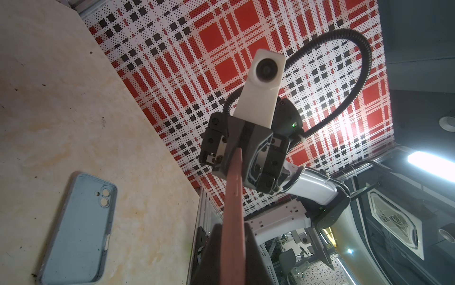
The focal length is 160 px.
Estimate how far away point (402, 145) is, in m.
0.76
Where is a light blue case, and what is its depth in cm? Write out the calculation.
Pixel: (76, 252)
Opposite edges: (56, 226), (107, 245)
Size in pixels = √((107 − 56)² + (245 − 226)²) = 54 px
Real size ≈ 7.8 cm
Distance = focal length × real size ÷ size in pixels = 160 × 7.8 ÷ 54 = 23.1 cm
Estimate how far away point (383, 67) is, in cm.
65.3
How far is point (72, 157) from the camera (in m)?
0.28
